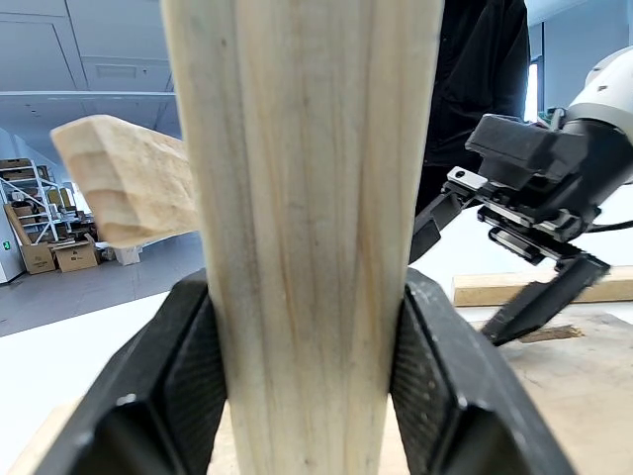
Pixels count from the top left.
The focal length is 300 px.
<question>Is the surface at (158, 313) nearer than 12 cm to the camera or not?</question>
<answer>Yes.</answer>
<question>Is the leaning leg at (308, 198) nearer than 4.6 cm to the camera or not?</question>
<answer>No.</answer>
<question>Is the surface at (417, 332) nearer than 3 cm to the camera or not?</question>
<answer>No.</answer>
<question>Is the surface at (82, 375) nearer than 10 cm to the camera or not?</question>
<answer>No.</answer>
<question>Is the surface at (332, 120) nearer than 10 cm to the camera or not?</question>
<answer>Yes.</answer>
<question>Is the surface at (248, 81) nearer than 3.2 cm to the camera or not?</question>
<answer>No.</answer>
